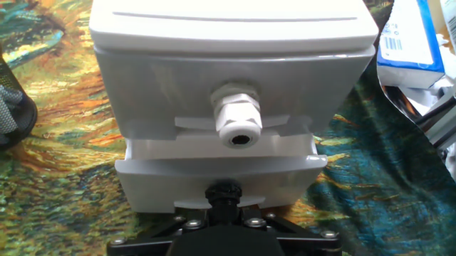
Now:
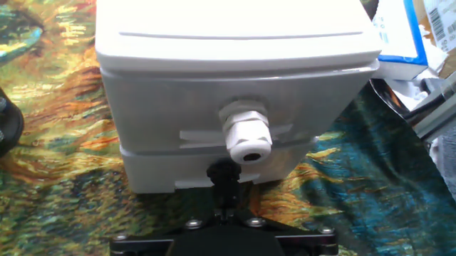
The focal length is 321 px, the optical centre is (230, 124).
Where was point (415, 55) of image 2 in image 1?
[431, 62]
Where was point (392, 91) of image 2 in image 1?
[406, 99]
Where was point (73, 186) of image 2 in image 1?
[79, 180]
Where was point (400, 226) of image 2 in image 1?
[411, 237]
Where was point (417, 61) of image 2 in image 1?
[432, 68]
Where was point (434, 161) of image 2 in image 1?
[451, 170]
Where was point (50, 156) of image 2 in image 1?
[58, 147]
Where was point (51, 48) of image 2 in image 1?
[70, 49]
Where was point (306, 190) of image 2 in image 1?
[311, 193]
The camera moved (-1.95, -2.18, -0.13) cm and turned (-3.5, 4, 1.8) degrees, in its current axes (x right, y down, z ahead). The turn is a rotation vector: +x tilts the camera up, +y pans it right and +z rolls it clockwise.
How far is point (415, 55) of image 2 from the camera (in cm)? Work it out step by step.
In image 1: (431, 62)
Lens distortion: small
Corrected for the turn = (431, 62) rotated by (3.5, -4, -1.8) degrees = (401, 38)
Parallax in y = 38 − 55 = -17 px
Pixels from centre = 38 − 124 = -86 px
Depth = (focal length × move down − pixels from centre × move ahead) / parallax = (321 × (-2.18) − (-86) × (-0.13)) / (-17) = (-699.78 − 11.18) / (-17) = -710.96 / (-17) = 41.8 cm
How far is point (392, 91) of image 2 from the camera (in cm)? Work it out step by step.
In image 1: (406, 99)
Lens distortion: small
Corrected for the turn = (406, 99) rotated by (3.5, -4, -1.8) degrees = (378, 75)
Parallax in y = 75 − 91 = -16 px
Pixels from centre = 75 − 124 = -49 px
Depth = (focal length × move down − pixels from centre × move ahead) / parallax = (321 × (-2.18) − (-49) × (-0.13)) / (-16) = (-699.78 − 6.37) / (-16) = -706.15 / (-16) = 44.1 cm
